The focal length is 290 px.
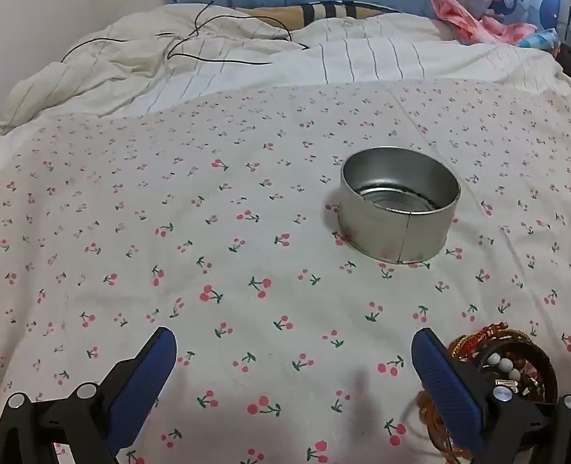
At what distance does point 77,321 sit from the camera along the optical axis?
189mm

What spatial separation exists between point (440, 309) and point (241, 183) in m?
0.21

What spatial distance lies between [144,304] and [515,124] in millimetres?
548

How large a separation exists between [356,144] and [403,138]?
6.2cm

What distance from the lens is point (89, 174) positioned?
1.092ft

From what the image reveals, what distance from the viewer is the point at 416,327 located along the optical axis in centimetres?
16.8

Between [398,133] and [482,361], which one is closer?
[482,361]

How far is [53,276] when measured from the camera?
223 mm

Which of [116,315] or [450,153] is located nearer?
[116,315]

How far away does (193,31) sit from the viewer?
0.68 meters

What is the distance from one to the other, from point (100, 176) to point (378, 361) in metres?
0.37

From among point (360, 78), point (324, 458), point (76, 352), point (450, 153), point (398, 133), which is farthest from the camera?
point (360, 78)

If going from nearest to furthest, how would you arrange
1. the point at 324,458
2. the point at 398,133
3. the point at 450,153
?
the point at 324,458 < the point at 450,153 < the point at 398,133

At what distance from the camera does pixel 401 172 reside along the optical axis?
253 mm

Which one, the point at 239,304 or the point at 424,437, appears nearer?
the point at 424,437

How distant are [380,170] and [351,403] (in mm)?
199

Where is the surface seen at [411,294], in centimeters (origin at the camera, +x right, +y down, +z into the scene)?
(8.8, 4.3, 18.5)

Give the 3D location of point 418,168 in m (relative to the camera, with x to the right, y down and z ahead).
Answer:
(0.121, -0.060, 0.244)

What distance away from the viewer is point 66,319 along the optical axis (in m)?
0.19

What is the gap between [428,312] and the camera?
6.84 inches

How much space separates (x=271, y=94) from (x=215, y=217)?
0.30m

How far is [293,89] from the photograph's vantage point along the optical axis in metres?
0.46

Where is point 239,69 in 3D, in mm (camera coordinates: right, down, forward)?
(-97, -345, 544)
